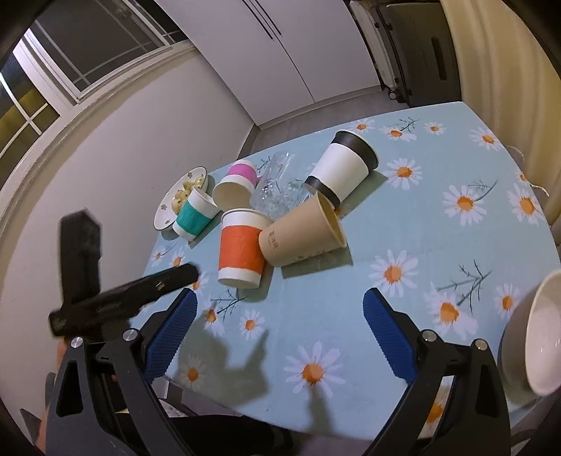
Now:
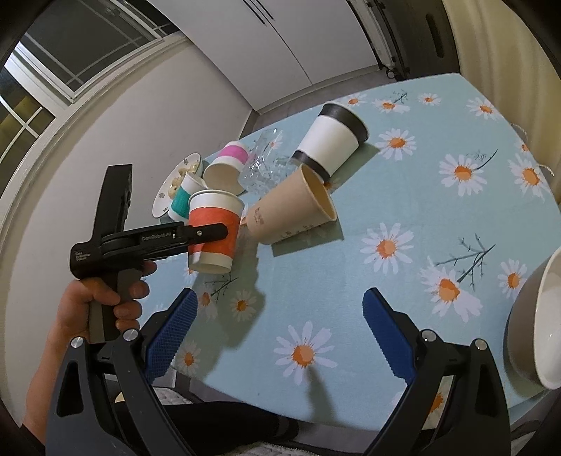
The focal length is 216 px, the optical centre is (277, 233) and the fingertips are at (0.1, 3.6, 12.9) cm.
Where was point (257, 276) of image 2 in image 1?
[267, 297]
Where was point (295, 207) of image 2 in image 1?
[309, 233]
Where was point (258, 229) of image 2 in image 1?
[272, 252]
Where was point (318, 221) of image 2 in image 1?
[330, 247]
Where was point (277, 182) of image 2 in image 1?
[290, 206]
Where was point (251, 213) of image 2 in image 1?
[265, 237]
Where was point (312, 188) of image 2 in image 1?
[326, 215]
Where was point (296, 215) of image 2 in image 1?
[309, 241]
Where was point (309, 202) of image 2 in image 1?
[323, 229]
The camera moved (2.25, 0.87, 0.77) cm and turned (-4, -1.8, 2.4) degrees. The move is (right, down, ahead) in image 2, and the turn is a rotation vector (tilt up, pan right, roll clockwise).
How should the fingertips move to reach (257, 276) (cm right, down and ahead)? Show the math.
In image 1: (267, 297)
Lens distortion: small
Corrected for the turn = (267, 297) rotated by (4, 1.8, -2.4) degrees = (276, 281)
Disparity in x = 276 - 257 = 19 px
Pixels from centre = 276 - 277 = -1 px
Depth = (focal length * move right - pixels from centre * move ahead) / disparity = (216 * 2.25 - (-1) * 0.77) / 19 = (486 - (-0.77)) / 19 = 486.77 / 19 = 25.6 cm
Right of the camera = (x - centre x) * depth / focal length = (257 - 277) * 25.6 / 216 = -2.4 cm
Down from the camera = (y - centre y) * depth / focal length = (276 - 233) * 25.6 / 216 = 5.1 cm
Offset = (right, down, depth) - fingertips = (-2.4, 5.1, 25.6) - (0.1, 3.6, 12.9) = (-2.5, 1.5, 12.7) cm
Is that point where the fingertips would close? no
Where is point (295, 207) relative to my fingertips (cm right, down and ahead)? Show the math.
In image 1: (309, 233)
Lens distortion: small
Corrected for the turn = (309, 233) rotated by (4, 1.8, -2.4) degrees = (316, 216)
Disparity in x = 316 - 295 = 21 px
Pixels from centre = 316 - 277 = 39 px
Depth = (focal length * move right - pixels from centre * move ahead) / disparity = (216 * 2.25 - 39 * 0.77) / 21 = (486 - 30.03) / 21 = 455.97 / 21 = 21.7 cm
Right of the camera = (x - centre x) * depth / focal length = (295 - 277) * 21.7 / 216 = 1.8 cm
Down from the camera = (y - centre y) * depth / focal length = (207 - 233) * 21.7 / 216 = -2.6 cm
Offset = (right, down, depth) - fingertips = (1.8, -2.6, 21.7) - (0.1, 3.6, 12.9) = (1.7, -6.2, 8.8) cm
Is that point where the fingertips would close? no
